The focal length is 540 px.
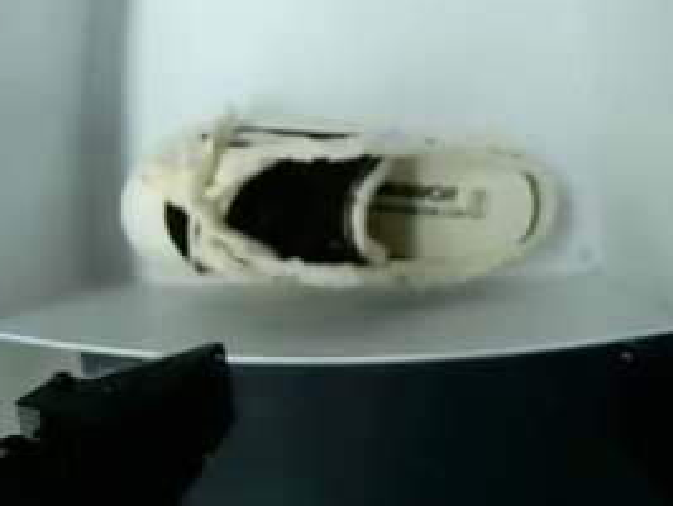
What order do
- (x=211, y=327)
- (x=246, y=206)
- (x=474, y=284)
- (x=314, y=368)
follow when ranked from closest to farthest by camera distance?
1. (x=211, y=327)
2. (x=246, y=206)
3. (x=474, y=284)
4. (x=314, y=368)

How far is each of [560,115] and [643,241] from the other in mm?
110

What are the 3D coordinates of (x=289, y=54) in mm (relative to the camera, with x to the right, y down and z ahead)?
(-33, -128, 332)

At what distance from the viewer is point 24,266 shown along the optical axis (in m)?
0.304

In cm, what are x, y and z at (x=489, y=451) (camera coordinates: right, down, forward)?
(10.6, 14.8, 36.2)

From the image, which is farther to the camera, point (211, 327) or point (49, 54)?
point (49, 54)

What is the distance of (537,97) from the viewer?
0.315 meters

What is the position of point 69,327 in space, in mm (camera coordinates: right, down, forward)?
(-145, 44, 263)

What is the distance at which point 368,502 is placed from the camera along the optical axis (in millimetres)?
382

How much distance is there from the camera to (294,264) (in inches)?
10.01

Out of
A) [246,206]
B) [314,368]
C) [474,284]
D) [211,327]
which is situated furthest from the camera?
[314,368]

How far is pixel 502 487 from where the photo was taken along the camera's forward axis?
1.201 ft

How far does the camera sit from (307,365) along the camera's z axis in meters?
0.368

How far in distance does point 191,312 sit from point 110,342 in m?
0.061

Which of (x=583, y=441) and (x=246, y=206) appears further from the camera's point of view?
(x=583, y=441)

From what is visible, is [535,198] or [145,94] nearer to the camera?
[535,198]

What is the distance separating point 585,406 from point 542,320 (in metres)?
0.157

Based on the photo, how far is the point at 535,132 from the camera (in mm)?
319

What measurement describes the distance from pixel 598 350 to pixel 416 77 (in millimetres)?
226

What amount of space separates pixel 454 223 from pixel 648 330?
0.441 feet

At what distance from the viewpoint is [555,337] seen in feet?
0.698

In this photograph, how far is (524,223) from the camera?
29.3 centimetres
